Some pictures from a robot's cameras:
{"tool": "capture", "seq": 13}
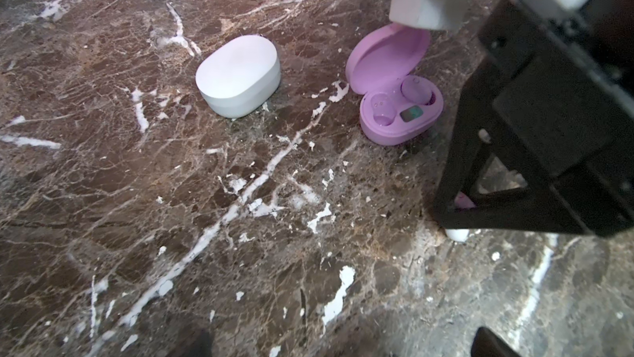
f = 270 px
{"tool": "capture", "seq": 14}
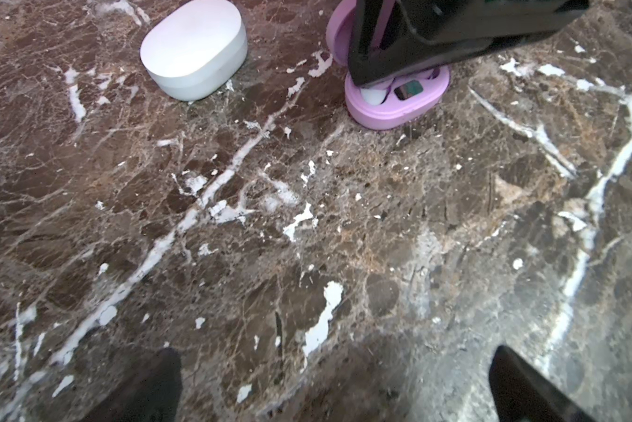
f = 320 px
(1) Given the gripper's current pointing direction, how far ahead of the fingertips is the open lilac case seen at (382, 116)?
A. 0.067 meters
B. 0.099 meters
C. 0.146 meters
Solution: B.
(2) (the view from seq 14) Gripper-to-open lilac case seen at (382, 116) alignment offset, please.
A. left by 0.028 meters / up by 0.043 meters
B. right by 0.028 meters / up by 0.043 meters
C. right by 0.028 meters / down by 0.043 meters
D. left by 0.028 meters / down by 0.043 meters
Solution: B.
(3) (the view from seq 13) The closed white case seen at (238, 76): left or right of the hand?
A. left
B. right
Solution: A.
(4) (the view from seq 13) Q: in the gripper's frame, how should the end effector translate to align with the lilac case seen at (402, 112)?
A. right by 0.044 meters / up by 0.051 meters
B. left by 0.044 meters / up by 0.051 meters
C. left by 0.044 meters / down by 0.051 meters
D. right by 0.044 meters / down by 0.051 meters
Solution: A.
